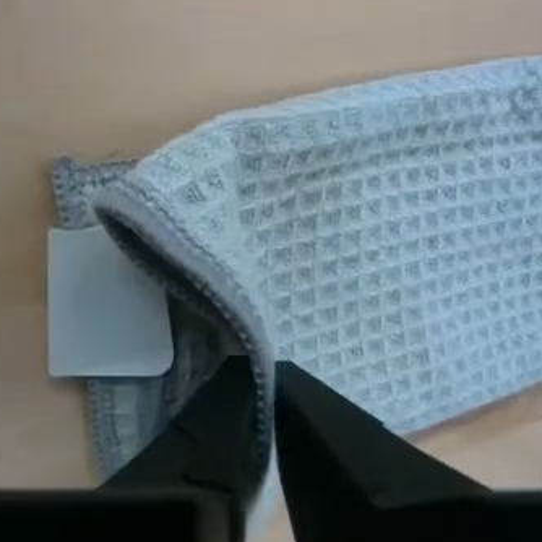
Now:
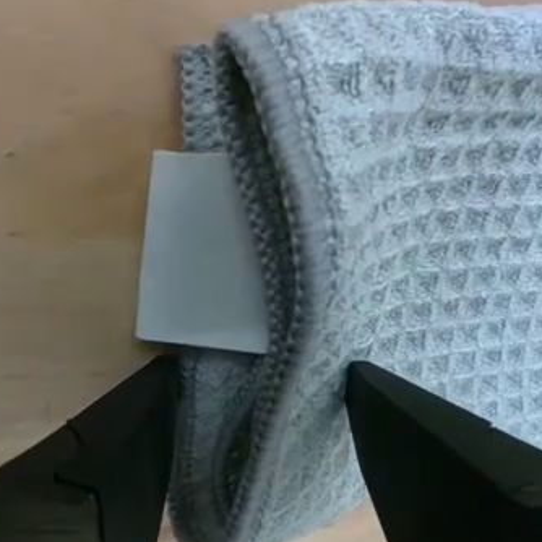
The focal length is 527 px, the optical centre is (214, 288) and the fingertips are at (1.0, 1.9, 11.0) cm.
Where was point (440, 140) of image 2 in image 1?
[255, 201]
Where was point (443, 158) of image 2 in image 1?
[262, 212]
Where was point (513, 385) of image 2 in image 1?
[379, 373]
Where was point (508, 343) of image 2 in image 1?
[366, 339]
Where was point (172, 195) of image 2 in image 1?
[66, 264]
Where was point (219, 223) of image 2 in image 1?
[108, 279]
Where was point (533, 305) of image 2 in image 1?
[378, 306]
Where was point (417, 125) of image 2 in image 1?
[236, 197]
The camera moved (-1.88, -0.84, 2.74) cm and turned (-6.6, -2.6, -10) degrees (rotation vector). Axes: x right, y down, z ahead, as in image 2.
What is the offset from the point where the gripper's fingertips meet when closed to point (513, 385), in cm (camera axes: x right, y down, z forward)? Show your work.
Same point in image 1: (379, 373)
Lens distortion: small
With the camera's turn undone = (379, 373) rotated by (6.6, 2.6, 10) degrees = (391, 342)
Parallax in x = 391 − 513 = -122 px
Pixels from centre = 391 − 214 = 177 px
Depth = (focal length × move right − pixels from centre × move ahead) / parallax = (527 × (-1.88) − 177 × 2.74) / (-122) = (-990.76 − 484.98) / (-122) = -1475.74 / (-122) = 12.1 cm
Right of the camera = (x − centre x) × depth / focal length = (513 − 214) × 12.1 / 527 = 6.9 cm
Down from the camera = (y − centre y) × depth / focal length = (385 − 288) × 12.1 / 527 = 2.2 cm
From the fingertips = (right, down, depth) − fingertips = (6.9, 2.2, 12.1) − (1.0, 1.9, 11.0) = (5.9, 0.3, 1.1) cm
Between the fingers? no
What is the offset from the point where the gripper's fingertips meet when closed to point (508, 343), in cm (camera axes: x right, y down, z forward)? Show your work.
Same point in image 1: (366, 339)
Lens distortion: small
With the camera's turn undone = (366, 339) rotated by (6.6, 2.6, 10) degrees = (385, 307)
Parallax in x = 385 − 508 = -123 px
Pixels from centre = 385 − 214 = 171 px
Depth = (focal length × move right − pixels from centre × move ahead) / parallax = (527 × (-1.88) − 171 × 2.74) / (-123) = (-990.76 − 468.54) / (-123) = -1459.3 / (-123) = 11.9 cm
Right of the camera = (x − centre x) × depth / focal length = (508 − 214) × 11.9 / 527 = 6.6 cm
Down from the camera = (y − centre y) × depth / focal length = (343 − 288) × 11.9 / 527 = 1.2 cm
From the fingertips = (right, down, depth) − fingertips = (6.6, 1.2, 11.9) − (1.0, 1.9, 11.0) = (5.6, -0.7, 0.9) cm
Between the fingers? no
